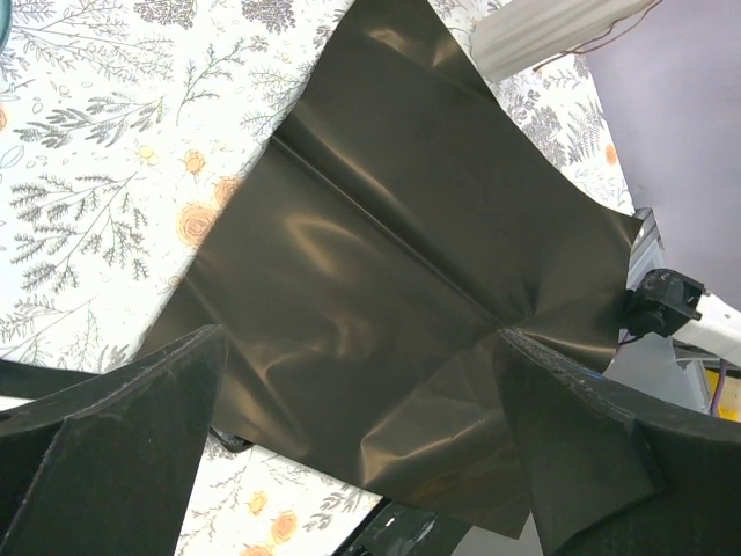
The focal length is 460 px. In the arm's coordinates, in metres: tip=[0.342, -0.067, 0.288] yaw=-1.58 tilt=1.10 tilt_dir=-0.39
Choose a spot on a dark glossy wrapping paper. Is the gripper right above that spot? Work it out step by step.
Dark glossy wrapping paper: at (400, 226)
Where the gripper would land: (170, 330)
Gap right in the picture ≈ 0.236 m
Gap up in the picture ≈ 0.114 m
Picture right, in the arm's axes = (cos(yaw), sin(yaw)) = (cos(-1.58), sin(-1.58)) = (-0.009, -1.000)
Picture up, in the arm's axes = (-sin(yaw), cos(yaw)) = (1.000, -0.009)
Move = gap right * picture right + gap up * picture up = 0.236 * (-0.009, -1.000) + 0.114 * (1.000, -0.009) = (0.112, -0.237) m
Target = tip + move = (0.342, -0.067) + (0.112, -0.237) = (0.454, -0.304) m
Distance to move = sqrt(0.112^2 + (-0.237)^2) = 0.262 m
Lined up (within 0.02 m)? 0.262 >= 0.02, so no
